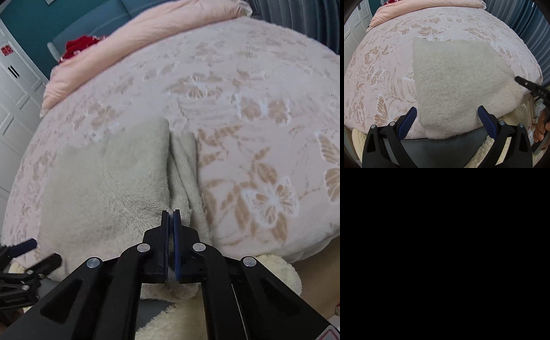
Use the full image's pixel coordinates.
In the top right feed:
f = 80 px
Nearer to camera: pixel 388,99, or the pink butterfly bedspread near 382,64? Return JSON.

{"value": "pixel 388,99"}

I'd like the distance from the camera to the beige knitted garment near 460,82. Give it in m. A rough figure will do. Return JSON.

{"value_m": 0.13}

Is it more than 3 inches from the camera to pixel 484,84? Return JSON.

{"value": true}

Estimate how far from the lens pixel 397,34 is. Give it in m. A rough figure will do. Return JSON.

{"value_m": 0.32}

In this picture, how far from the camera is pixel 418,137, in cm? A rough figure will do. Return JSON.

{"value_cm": 17}

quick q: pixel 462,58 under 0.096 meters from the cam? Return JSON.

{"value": false}

